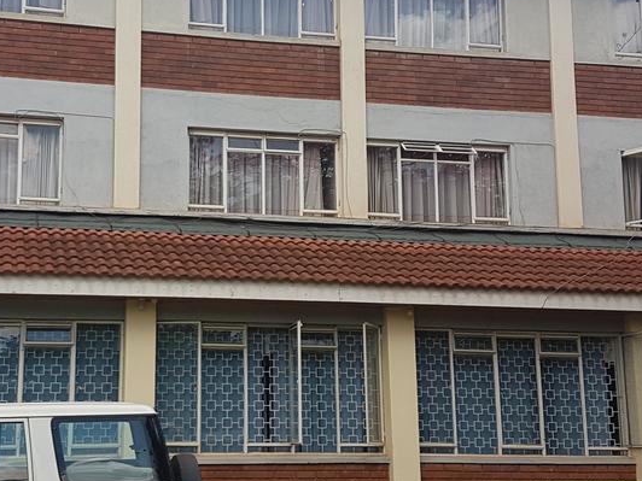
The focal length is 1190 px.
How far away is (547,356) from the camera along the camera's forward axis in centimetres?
1620

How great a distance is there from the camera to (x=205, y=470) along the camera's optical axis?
1446 cm

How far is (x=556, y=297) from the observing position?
15119mm

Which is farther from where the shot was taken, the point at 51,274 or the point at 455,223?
the point at 455,223

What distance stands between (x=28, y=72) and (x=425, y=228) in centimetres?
575

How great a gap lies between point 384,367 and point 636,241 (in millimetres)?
4468

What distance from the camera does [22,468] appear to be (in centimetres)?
879

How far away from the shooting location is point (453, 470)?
50.4 feet

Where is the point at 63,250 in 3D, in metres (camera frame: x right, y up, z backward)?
(-3.04, -0.11, -13.84)

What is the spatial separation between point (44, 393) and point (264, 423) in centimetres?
276

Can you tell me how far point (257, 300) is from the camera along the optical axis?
14.5 metres

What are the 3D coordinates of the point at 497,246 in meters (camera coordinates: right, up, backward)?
(2.38, -0.08, -16.36)

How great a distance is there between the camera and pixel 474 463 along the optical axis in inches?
609

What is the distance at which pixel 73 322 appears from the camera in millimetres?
14417

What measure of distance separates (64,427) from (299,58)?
28.5ft

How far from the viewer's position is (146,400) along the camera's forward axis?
14.2 meters

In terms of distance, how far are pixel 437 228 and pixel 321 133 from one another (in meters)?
2.06

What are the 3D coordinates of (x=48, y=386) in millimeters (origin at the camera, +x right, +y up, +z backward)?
(-3299, -1772, -14255)

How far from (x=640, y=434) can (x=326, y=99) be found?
6.12 meters
